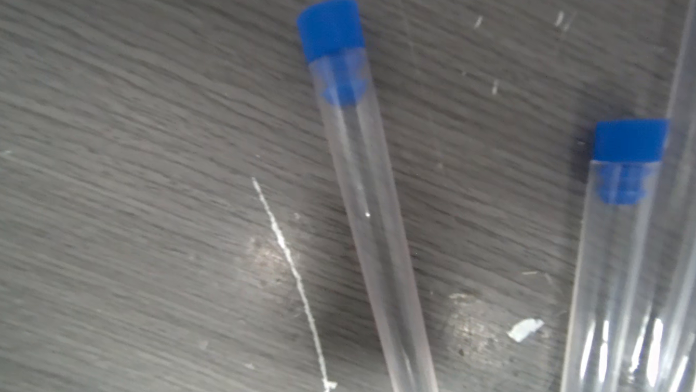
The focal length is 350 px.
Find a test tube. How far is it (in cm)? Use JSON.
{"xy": [329, 22], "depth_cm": 8.2}
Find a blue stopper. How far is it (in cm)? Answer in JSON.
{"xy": [630, 141], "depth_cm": 8.8}
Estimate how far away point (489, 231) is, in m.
0.107
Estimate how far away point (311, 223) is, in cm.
10.7
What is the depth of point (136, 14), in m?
0.094
